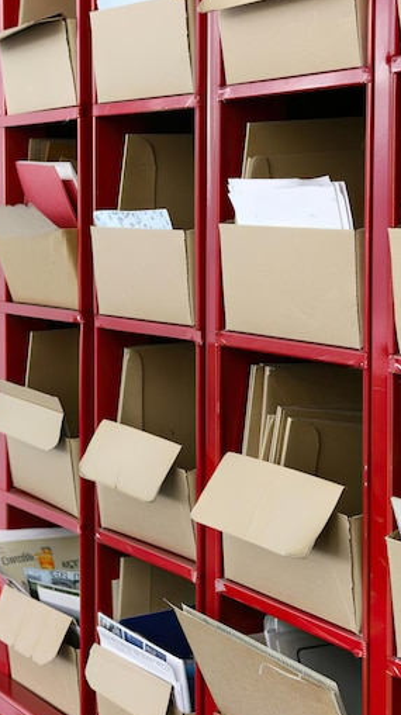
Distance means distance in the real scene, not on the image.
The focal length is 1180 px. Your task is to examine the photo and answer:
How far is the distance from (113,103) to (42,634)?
3.57 feet

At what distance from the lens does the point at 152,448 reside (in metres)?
2.10

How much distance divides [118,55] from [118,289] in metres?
0.42

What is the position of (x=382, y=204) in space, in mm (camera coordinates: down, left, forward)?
(-209, -249, 1623)

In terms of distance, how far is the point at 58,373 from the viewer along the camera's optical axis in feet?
8.59

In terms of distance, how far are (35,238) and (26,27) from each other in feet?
1.35

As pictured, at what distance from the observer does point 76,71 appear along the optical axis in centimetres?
230

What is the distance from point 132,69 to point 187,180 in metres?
0.27

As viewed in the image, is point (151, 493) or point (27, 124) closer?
point (151, 493)

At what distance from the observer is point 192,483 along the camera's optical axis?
6.82ft

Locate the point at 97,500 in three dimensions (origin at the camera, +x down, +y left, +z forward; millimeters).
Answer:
(282, 203, 2337)

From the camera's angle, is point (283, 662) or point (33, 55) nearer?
point (283, 662)

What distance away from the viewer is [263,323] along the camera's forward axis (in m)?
1.84

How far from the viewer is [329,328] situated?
172 centimetres

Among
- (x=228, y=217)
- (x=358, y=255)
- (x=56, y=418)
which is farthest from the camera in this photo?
(x=56, y=418)

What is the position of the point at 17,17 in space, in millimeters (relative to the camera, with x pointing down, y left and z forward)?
(-736, 396, 2557)

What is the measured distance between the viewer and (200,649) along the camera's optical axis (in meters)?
1.94

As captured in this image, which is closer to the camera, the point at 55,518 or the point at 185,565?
the point at 185,565

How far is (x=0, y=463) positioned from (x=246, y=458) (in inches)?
37.1

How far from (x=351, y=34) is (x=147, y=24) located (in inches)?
21.1

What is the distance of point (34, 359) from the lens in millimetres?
2581

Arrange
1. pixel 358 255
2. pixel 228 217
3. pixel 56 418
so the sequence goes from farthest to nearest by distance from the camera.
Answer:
pixel 56 418, pixel 228 217, pixel 358 255

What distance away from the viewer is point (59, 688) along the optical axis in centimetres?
249
